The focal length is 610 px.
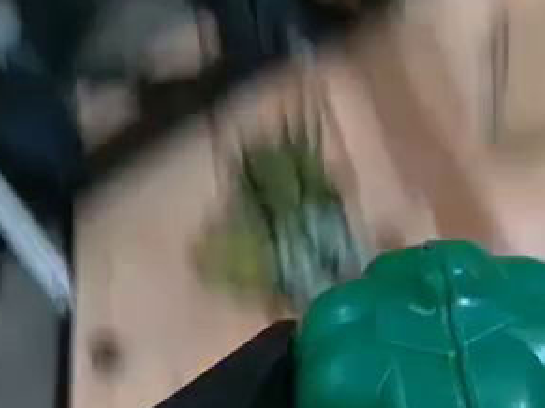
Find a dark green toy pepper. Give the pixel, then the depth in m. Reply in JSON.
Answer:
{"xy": [454, 395], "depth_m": 0.074}

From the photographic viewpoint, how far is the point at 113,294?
59.0 cm

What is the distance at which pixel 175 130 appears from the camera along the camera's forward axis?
2.082 feet

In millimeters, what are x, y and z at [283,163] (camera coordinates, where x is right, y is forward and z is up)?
(8, 375, 24)

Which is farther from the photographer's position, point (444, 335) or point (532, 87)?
point (532, 87)

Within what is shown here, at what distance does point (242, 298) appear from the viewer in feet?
1.594

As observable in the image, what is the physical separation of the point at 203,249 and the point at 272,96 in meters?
0.212

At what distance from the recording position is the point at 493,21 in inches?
17.76

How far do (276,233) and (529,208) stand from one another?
161mm

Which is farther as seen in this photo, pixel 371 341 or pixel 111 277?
pixel 111 277

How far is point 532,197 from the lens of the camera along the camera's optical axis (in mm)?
365

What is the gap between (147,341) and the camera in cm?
53.4

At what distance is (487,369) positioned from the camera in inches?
2.92

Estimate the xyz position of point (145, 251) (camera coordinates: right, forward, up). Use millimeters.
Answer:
(-114, 591, -45)

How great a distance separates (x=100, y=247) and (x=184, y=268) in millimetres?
132

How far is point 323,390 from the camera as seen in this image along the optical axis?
0.083m

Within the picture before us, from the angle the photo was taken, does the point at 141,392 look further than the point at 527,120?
Yes

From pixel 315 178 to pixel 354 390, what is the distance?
30.6 centimetres
